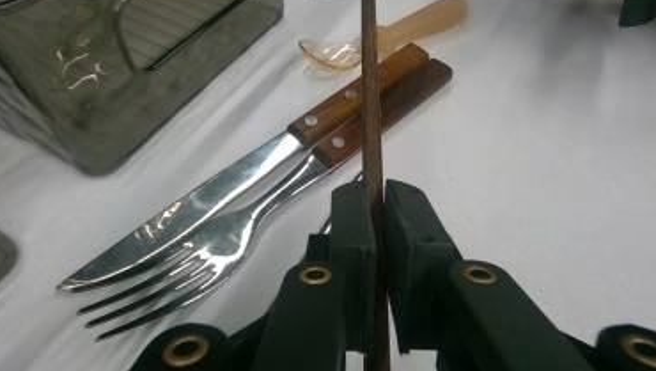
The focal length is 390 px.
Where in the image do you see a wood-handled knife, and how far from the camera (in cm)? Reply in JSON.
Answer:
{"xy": [229, 189], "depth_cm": 16.0}

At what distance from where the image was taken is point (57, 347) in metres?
0.127

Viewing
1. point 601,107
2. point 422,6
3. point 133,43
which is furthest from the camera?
point 422,6

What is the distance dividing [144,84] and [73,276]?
0.078 m

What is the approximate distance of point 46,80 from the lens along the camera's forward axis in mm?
123

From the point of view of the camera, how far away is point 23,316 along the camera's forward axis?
0.131 m

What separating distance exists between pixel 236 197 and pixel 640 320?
170 millimetres

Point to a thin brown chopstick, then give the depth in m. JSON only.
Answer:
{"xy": [371, 82], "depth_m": 0.118}

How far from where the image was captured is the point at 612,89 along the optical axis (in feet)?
0.753

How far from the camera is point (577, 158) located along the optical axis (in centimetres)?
19.5

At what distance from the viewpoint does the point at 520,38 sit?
0.823 feet

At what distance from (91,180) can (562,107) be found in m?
0.244

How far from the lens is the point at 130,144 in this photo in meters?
0.166

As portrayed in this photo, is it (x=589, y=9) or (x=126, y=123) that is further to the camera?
(x=589, y=9)

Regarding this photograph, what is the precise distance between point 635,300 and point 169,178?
202 millimetres

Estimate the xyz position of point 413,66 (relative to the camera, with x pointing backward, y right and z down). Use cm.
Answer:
(-20.8, 4.7, -6.5)

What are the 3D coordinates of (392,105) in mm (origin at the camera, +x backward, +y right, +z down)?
(-191, 32, -40)

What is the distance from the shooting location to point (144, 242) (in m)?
0.145

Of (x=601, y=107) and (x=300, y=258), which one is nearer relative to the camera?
(x=300, y=258)
